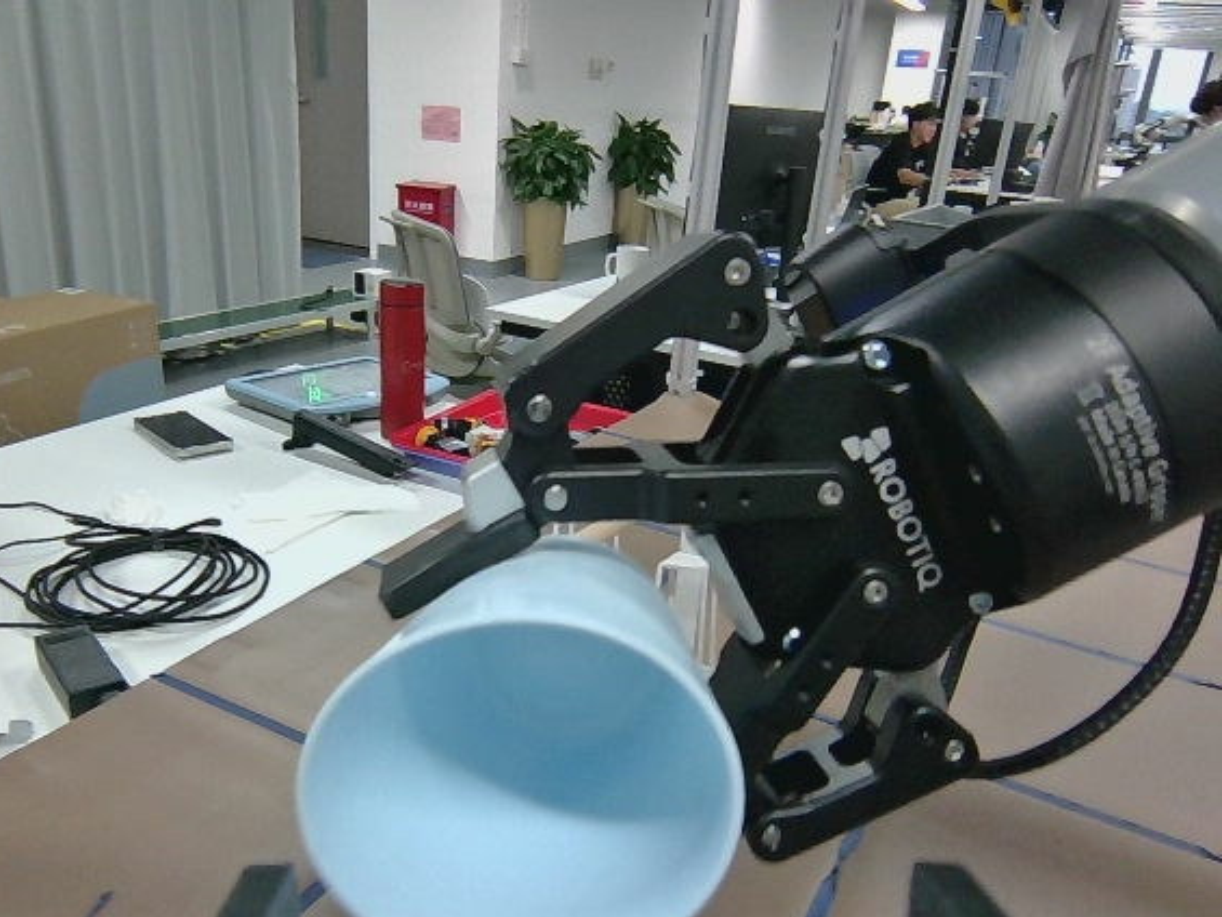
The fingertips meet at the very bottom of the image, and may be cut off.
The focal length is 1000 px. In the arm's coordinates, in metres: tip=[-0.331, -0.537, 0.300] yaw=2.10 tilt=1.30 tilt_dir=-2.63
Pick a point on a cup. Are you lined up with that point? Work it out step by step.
Cup: at (520, 792)
Spot straight below the gripper: below the picture
Gap right in the picture ≈ -0.015 m
Gap up in the picture ≈ 0.054 m
Picture right, in the arm's axes = (cos(yaw), sin(yaw)) = (cos(2.10), sin(2.10)) = (-0.505, 0.863)
Picture up, in the arm's axes = (-sin(yaw), cos(yaw)) = (-0.863, -0.505)
Move = gap right × picture right + gap up × picture up = -0.015 × (-0.505, 0.863) + 0.054 × (-0.863, -0.505) = (-0.039, -0.040) m
Goal = tip + move = (-0.331, -0.537) + (-0.039, -0.040) = (-0.370, -0.577) m
Length of the move = √((-0.039)² + (-0.040)²) = 0.056 m
Lined up (within 0.02 m)? 0.056 ≥ 0.02, so no
